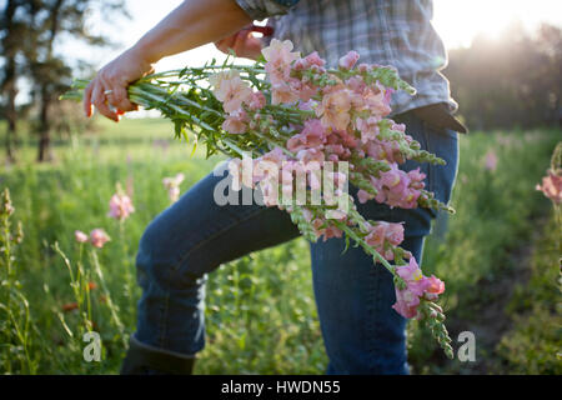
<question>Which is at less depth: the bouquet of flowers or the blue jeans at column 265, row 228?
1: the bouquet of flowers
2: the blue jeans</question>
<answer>1</answer>
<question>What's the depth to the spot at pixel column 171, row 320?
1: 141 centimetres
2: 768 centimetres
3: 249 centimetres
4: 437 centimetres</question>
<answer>1</answer>
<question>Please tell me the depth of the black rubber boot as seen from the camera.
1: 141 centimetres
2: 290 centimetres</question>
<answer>1</answer>
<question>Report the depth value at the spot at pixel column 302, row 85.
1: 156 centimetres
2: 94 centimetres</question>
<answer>2</answer>
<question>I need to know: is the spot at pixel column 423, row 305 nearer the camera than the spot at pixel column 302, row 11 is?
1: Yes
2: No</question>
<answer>1</answer>
